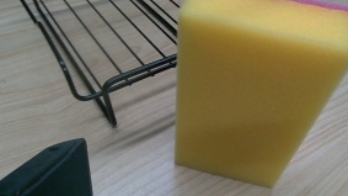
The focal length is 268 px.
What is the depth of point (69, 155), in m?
0.08
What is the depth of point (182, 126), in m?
0.15
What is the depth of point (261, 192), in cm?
17.8
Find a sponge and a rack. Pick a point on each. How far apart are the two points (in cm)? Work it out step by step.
Sponge: at (258, 89), depth ~ 11.9 cm
Rack: at (99, 53), depth ~ 25.2 cm
Offset in the image plane ~ 13.1 cm
Depth offset = 25.2 - 11.9 = 13.3 cm
Distance = sqrt(offset in the image plane**2 + depth offset**2) = sqrt(13.1**2 + 13.3**2) = 18.7 cm
